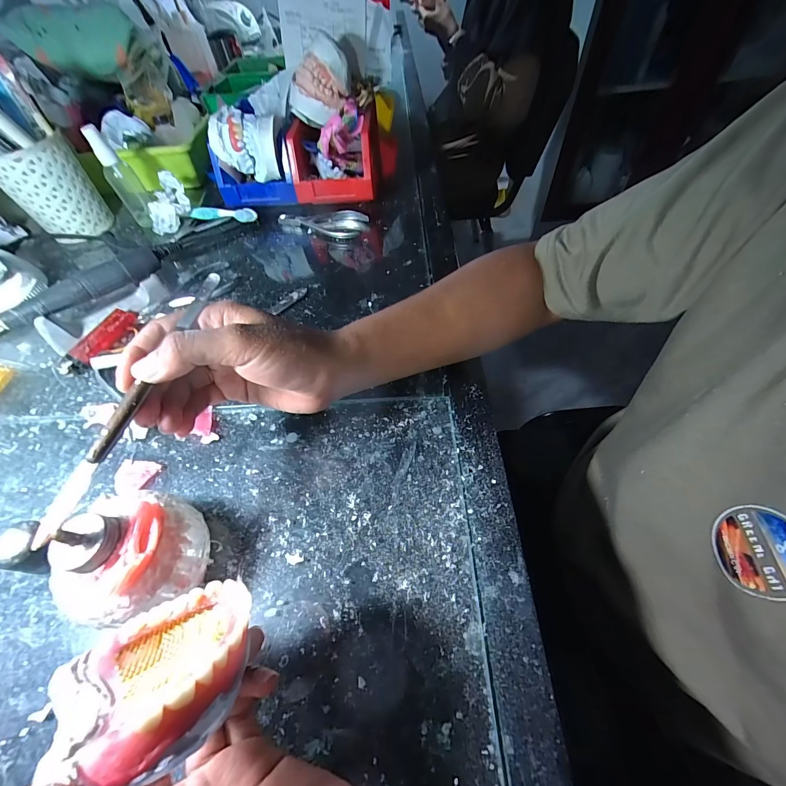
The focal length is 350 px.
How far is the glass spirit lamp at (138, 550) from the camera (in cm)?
20.9
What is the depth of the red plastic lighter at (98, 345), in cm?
35.4
